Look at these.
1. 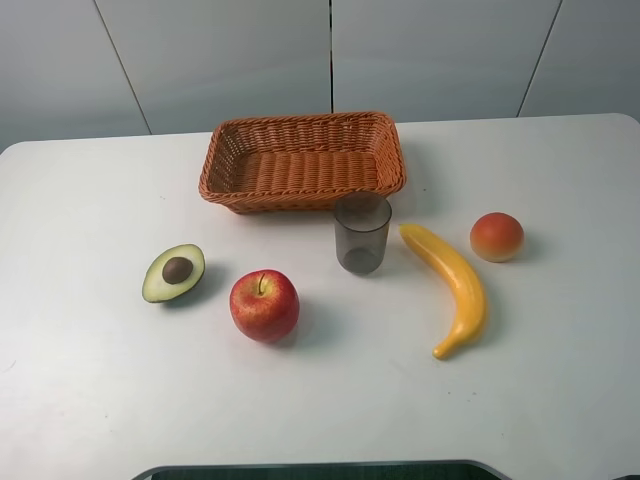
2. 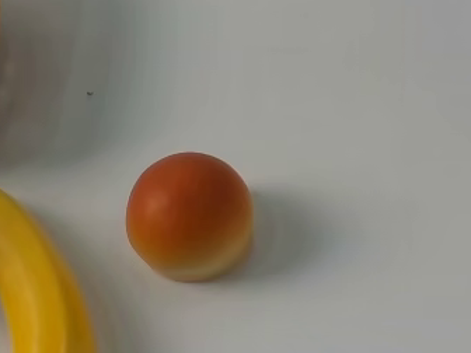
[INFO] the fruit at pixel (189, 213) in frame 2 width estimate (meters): 0.06
